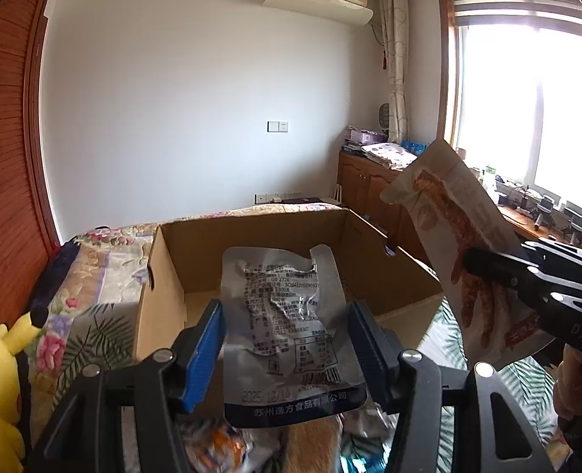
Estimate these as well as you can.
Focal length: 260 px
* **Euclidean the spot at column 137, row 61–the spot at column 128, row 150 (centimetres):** 66.7
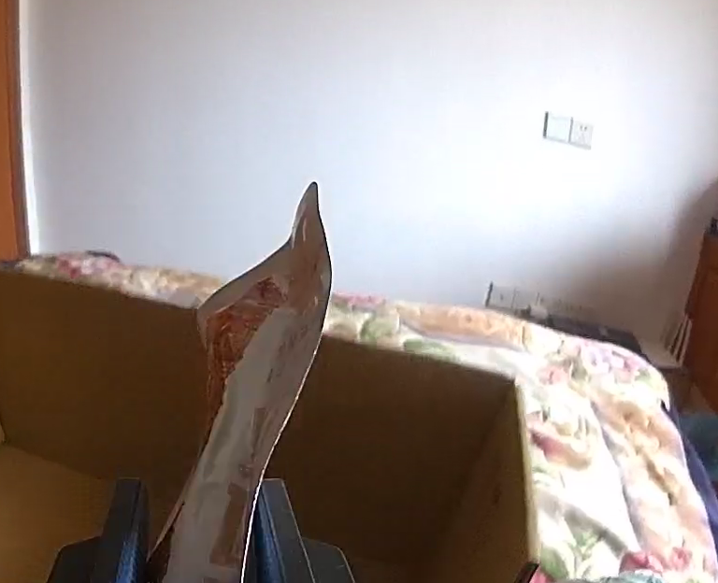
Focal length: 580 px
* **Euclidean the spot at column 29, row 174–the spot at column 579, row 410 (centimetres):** 206.0
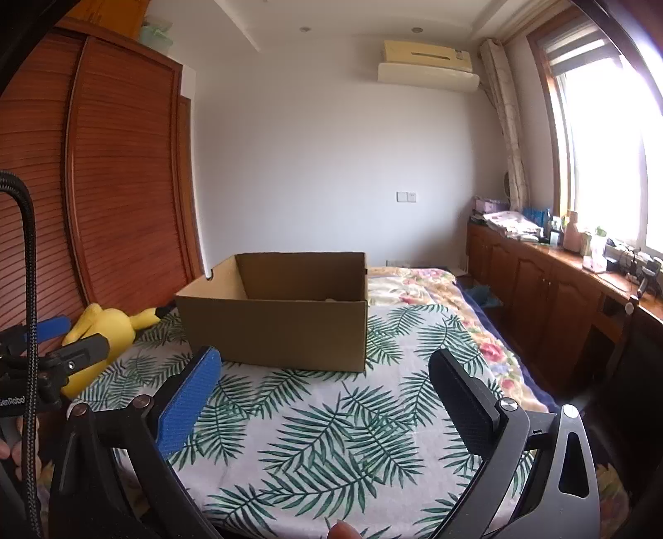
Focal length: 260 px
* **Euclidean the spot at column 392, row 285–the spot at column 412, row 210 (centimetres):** 103.2
